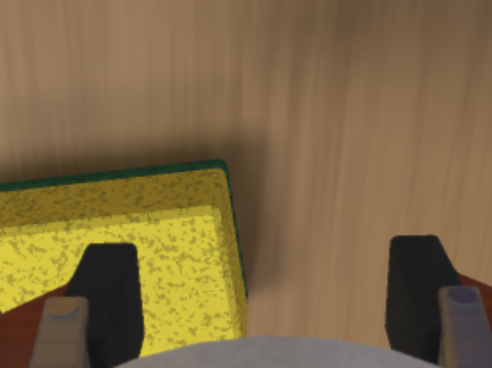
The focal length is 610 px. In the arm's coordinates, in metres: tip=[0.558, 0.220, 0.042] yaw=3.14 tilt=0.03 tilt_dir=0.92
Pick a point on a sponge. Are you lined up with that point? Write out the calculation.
Sponge: pixel (68, 212)
Where the gripper would land: (266, 124)
Gap right in the picture: about -0.058 m
Gap up in the picture: about -0.016 m
Picture right, in the arm's axes = (cos(yaw), sin(yaw)) = (cos(3.14), sin(3.14)) = (-1.000, 0.002)
Picture up, in the arm's axes = (-sin(yaw), cos(yaw)) = (-0.002, -1.000)
Move = gap right * picture right + gap up * picture up = -0.058 * (-1.000, 0.002) + (-0.016) * (-0.002, -1.000) = (0.058, 0.016) m
Goal = tip + move = (0.558, 0.220) + (0.058, 0.016) = (0.616, 0.236) m
Distance to move = sqrt(0.058^2 + 0.016^2) = 0.060 m
Lined up (within 0.02 m)? 0.060 >= 0.02, so no
